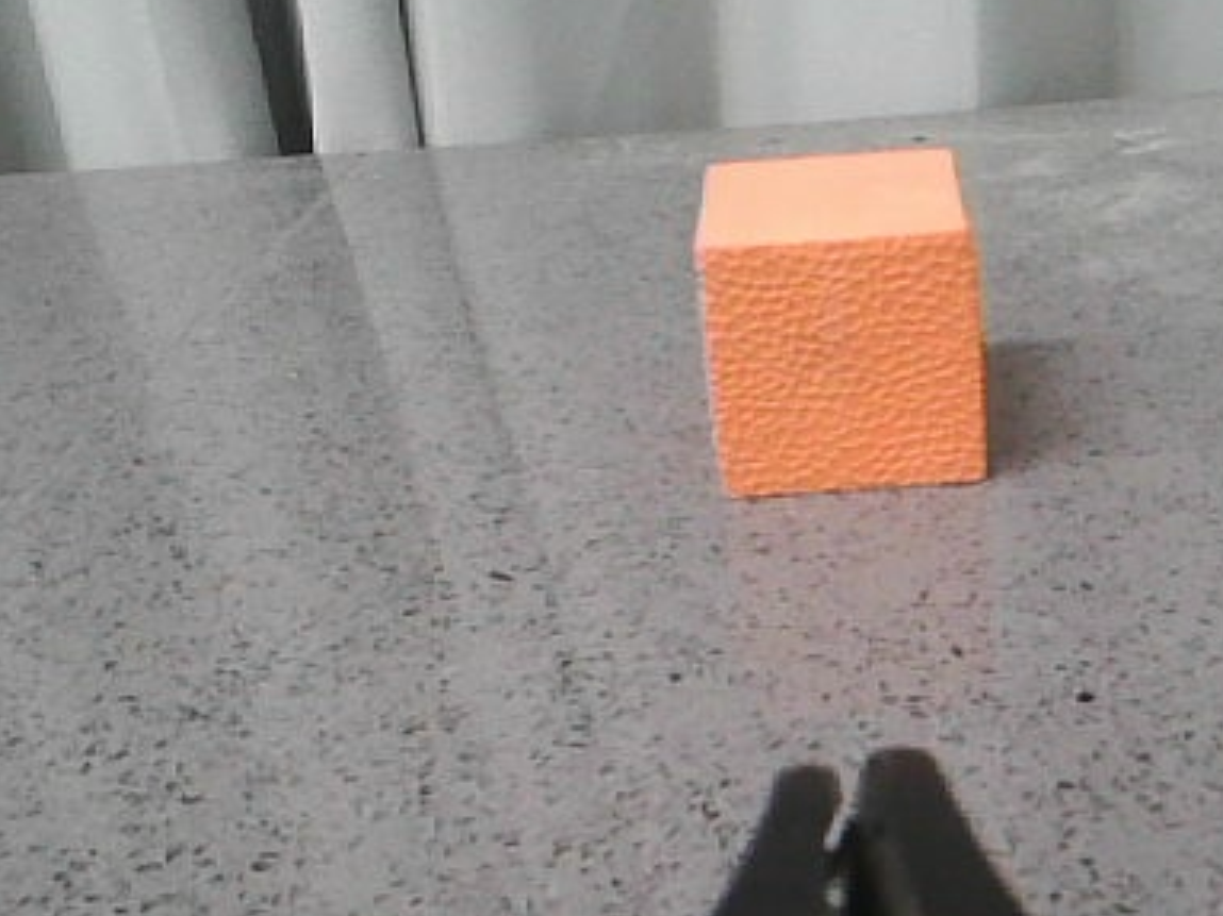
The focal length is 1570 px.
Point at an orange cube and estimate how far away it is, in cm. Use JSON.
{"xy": [835, 260], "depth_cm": 32.7}
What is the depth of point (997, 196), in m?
0.544
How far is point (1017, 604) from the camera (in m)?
0.305
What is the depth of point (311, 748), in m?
0.279
